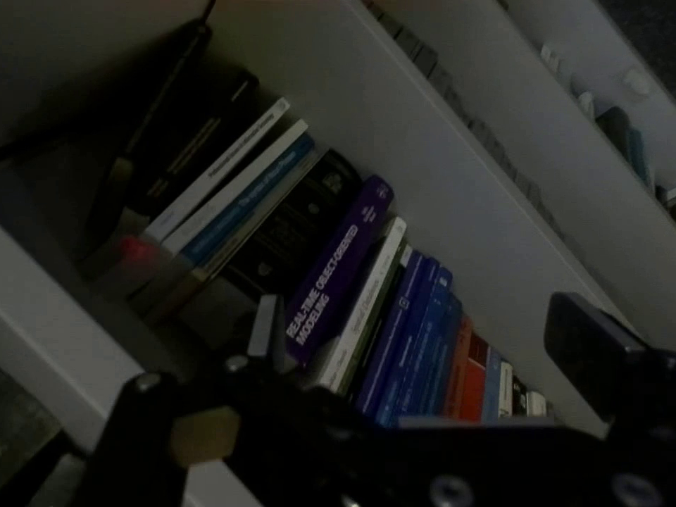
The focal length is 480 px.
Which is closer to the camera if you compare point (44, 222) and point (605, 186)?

point (44, 222)

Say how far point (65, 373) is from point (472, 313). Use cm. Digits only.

45

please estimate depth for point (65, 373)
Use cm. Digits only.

26

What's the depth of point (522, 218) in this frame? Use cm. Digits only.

51

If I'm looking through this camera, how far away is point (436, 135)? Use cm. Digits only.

54

